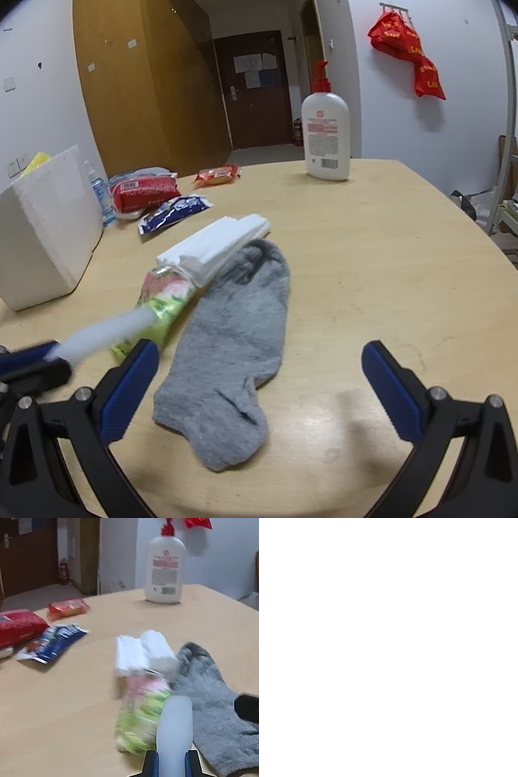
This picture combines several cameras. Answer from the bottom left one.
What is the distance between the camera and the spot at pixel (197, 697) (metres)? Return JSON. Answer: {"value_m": 0.216}
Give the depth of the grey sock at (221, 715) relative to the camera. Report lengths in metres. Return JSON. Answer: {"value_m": 0.199}
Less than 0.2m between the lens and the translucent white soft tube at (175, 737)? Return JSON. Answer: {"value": true}
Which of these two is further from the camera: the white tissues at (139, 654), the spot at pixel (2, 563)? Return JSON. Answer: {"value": "spot at pixel (2, 563)"}
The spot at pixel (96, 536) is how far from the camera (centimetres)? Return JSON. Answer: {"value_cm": 268.1}
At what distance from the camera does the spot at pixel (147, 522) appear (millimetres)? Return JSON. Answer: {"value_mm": 1460}
